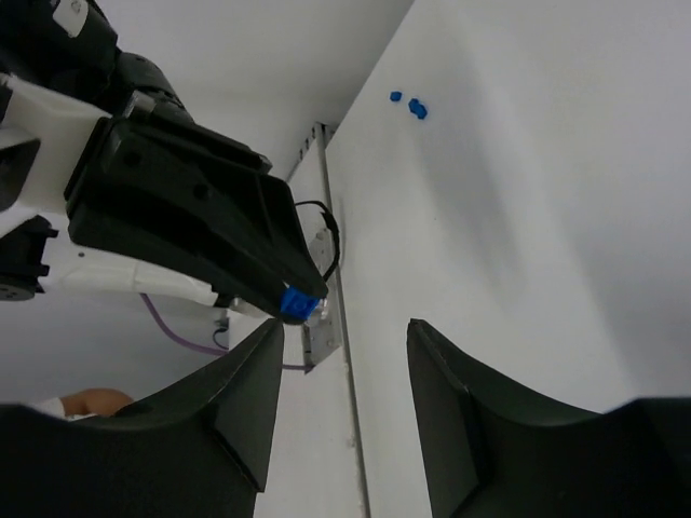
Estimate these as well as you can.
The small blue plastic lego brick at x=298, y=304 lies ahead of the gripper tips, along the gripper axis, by 5.4 cm.
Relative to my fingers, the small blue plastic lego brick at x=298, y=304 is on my left.
